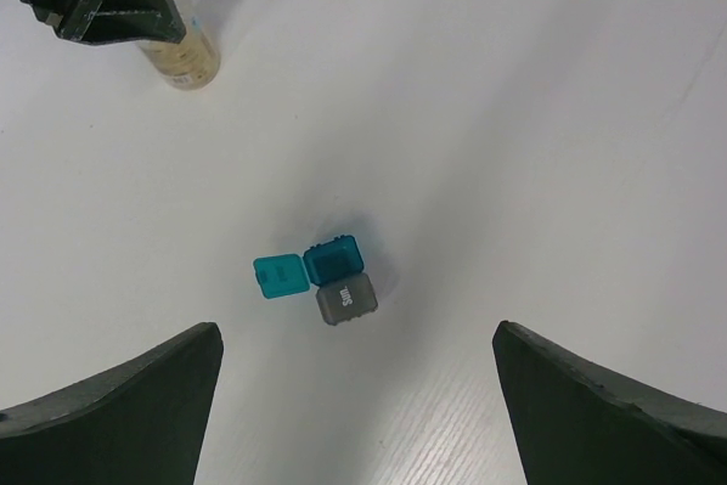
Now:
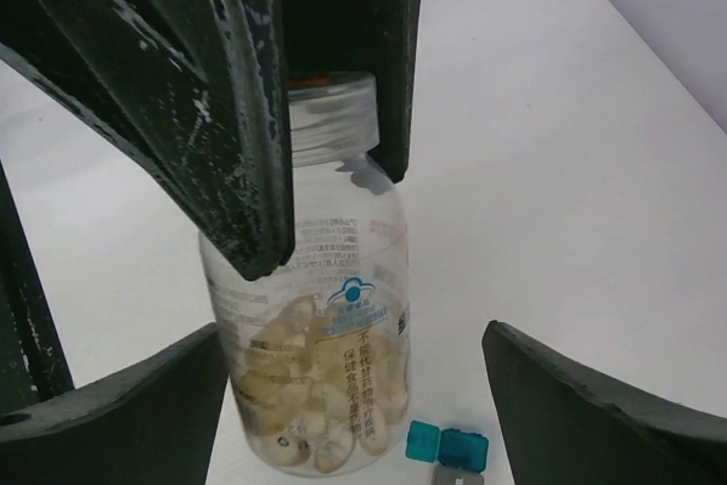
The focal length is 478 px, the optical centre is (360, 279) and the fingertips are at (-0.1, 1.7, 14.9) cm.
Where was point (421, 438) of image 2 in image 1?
[276, 272]
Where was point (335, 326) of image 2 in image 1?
out of view
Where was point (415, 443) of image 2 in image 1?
[269, 281]
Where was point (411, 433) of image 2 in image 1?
[259, 272]
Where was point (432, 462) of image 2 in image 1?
[307, 290]
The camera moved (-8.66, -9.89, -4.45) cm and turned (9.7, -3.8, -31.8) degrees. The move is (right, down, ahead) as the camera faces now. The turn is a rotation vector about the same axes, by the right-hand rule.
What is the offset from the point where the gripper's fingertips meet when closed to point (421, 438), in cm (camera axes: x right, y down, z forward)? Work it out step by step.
Match in image 1: (276, 272)
Lens distortion: small
Without the rotation = (276, 272) rotated by (-9.7, 3.8, 31.8) degrees = (301, 314)
Disparity in y = 314 - 438 = -124 px
Pixels from centre = 314 - 279 = 35 px
Depth = (focal length × move down - pixels from centre × move ahead) / disparity = (478 × (-9.89) - 35 × (-4.45)) / (-124) = (-4727.42 - (-155.75)) / (-124) = -4571.67 / (-124) = 36.9 cm
Right of the camera = (x - centre x) × depth / focal length = (421 - 360) × 36.9 / 478 = 4.7 cm
Down from the camera = (y - centre y) × depth / focal length = (438 - 279) × 36.9 / 478 = 12.3 cm
From the fingertips = (right, down, depth) - fingertips = (4.7, 12.3, 36.9) - (-0.1, 1.7, 14.9) = (4.8, 10.6, 22.0) cm
Between the fingers? no
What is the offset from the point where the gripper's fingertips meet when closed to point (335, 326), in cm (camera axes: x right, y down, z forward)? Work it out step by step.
Match in image 1: out of view, so can't triangulate
Estimated depth ≈ 10.7 cm
Right of the camera = (x - centre x) × depth / focal length = (335 - 360) × 10.7 / 478 = -0.6 cm
Down from the camera = (y - centre y) × depth / focal length = (326 - 279) × 10.7 / 478 = 1.1 cm
From the fingertips = (right, down, depth) - fingertips = (-0.6, 1.1, 10.7) - (-0.1, 1.7, 14.9) = (-0.5, -0.6, -4.2) cm
Between the fingers? no
